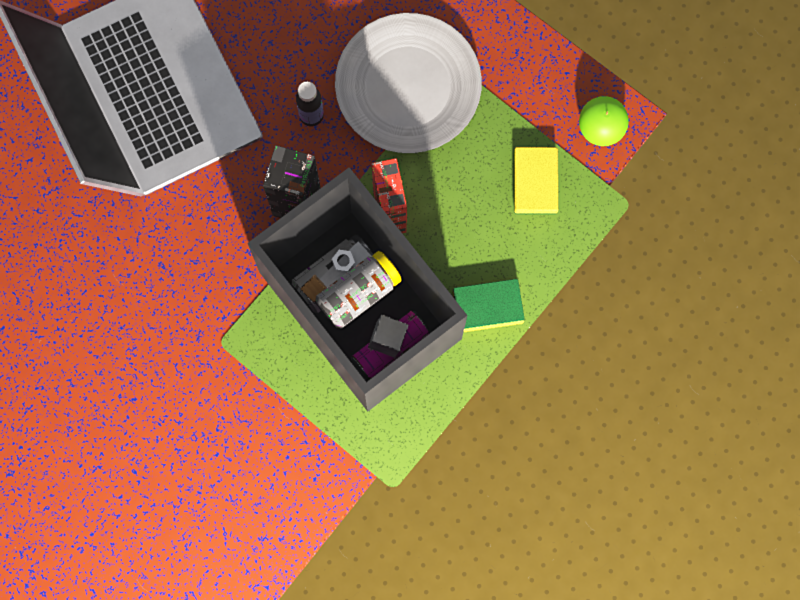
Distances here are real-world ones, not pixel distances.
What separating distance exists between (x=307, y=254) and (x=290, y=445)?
1.066 ft

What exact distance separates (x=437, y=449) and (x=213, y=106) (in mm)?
1092

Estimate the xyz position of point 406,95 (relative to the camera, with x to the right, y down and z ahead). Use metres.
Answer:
(0.011, -0.354, 2.730)

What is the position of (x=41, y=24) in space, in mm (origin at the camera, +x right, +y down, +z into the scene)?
(-606, -465, 2666)

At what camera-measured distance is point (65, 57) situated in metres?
2.687

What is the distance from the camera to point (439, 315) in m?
2.598

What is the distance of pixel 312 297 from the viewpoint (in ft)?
8.246

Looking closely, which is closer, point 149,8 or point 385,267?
point 385,267

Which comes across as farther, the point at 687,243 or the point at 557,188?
the point at 687,243

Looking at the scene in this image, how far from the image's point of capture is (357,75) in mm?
2732

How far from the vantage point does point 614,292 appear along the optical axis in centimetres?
355.7

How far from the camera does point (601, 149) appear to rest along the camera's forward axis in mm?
2719

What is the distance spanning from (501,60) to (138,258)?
715mm

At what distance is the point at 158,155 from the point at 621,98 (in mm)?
805

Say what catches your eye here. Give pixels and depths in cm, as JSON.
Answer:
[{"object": "sponge", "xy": [535, 180], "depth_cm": 267.9}, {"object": "bottle", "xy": [309, 104], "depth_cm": 262.5}]

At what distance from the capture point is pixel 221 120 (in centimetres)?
271.6

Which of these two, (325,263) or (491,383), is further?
(491,383)

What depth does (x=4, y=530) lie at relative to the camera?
2.593 meters
